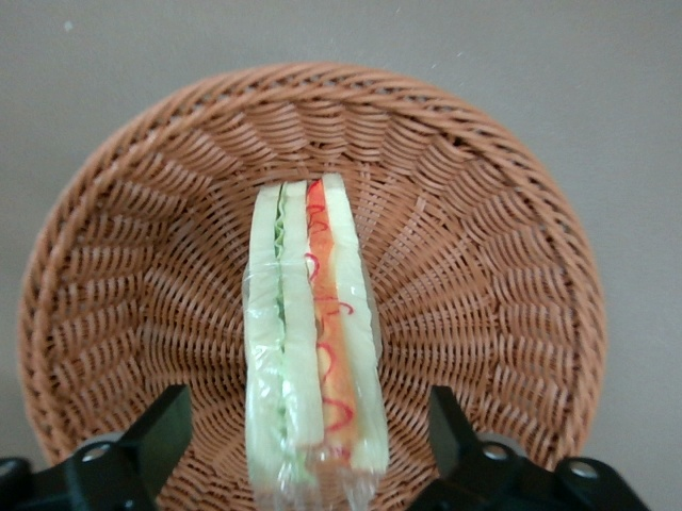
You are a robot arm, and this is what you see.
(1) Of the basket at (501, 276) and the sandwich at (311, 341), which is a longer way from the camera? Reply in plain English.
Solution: The basket is the farther one.
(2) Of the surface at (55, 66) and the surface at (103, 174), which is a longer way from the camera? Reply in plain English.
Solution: The surface at (55, 66) is the farther one.
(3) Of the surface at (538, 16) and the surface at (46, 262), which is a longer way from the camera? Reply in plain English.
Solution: The surface at (538, 16) is the farther one.
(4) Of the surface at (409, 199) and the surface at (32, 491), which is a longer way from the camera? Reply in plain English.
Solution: The surface at (409, 199) is the farther one.
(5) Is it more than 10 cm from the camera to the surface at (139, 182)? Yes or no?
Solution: Yes.
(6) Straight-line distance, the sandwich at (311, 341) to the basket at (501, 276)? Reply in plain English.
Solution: About 13.3 cm, straight-line.
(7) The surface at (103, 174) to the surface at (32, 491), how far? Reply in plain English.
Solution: Roughly 13.5 cm in a straight line.
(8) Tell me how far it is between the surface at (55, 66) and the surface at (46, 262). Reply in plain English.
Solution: I get 12.2 cm.
